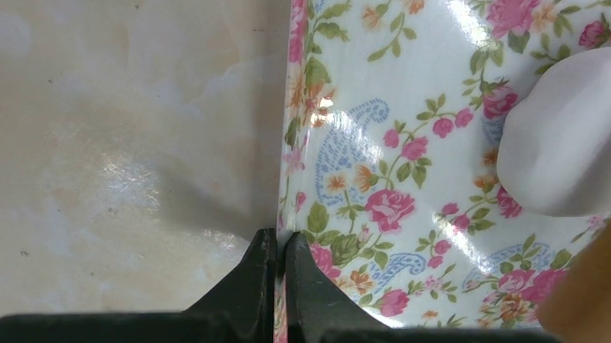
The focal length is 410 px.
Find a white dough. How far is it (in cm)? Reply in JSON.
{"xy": [589, 125], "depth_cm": 12.5}
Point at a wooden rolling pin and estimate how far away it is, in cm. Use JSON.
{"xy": [604, 310], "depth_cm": 12.3}
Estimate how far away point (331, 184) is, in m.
0.14
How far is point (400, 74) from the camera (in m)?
0.13
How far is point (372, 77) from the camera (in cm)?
12.6
